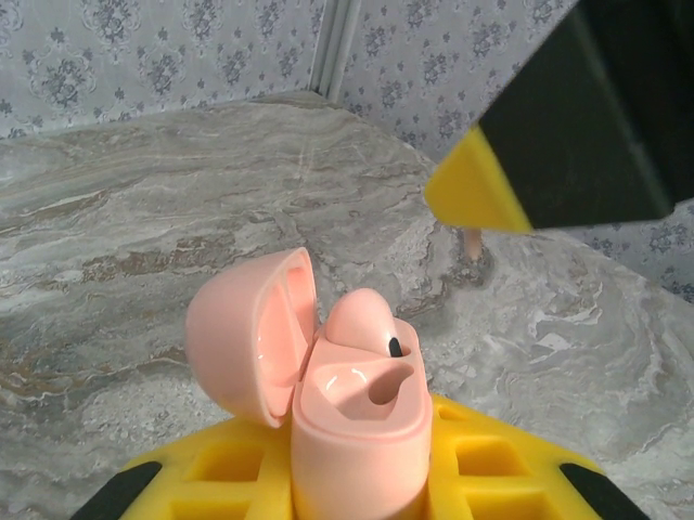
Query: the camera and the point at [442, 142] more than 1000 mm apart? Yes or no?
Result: No
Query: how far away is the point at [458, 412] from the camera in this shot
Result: About 76 mm
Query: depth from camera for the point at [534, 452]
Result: About 64 mm
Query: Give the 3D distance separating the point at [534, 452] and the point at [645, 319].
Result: About 501 mm
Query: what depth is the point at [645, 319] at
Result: About 462 mm
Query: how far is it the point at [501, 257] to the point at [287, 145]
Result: About 292 mm
